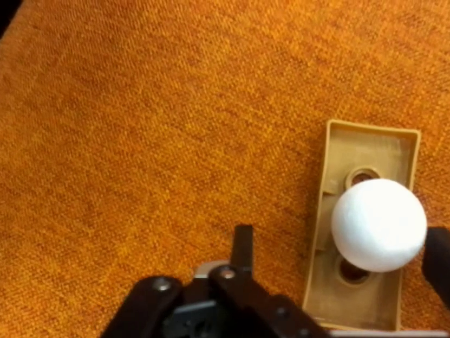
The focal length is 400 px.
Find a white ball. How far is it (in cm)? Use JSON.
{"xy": [378, 225], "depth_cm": 15.0}
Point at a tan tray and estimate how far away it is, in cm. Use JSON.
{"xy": [370, 146], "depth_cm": 18.6}
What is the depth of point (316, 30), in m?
0.196
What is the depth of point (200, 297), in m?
0.116
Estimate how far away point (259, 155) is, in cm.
19.1
